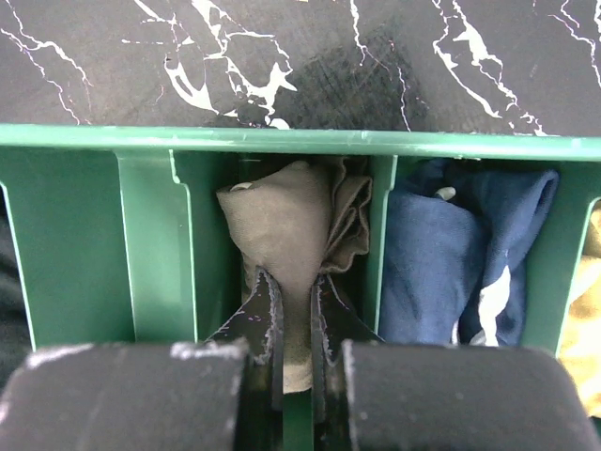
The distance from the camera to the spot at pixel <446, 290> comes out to 0.13 meters.
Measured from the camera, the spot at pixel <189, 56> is 0.16 meters away.
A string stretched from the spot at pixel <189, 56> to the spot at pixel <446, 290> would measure 0.15 meters.
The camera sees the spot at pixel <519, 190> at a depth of 0.12 meters.
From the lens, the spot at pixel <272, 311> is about 0.10 meters away.
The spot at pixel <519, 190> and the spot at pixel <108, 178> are 0.17 meters apart.
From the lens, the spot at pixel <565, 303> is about 0.11 meters away.
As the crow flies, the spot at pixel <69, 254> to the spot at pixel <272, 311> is 0.09 meters.
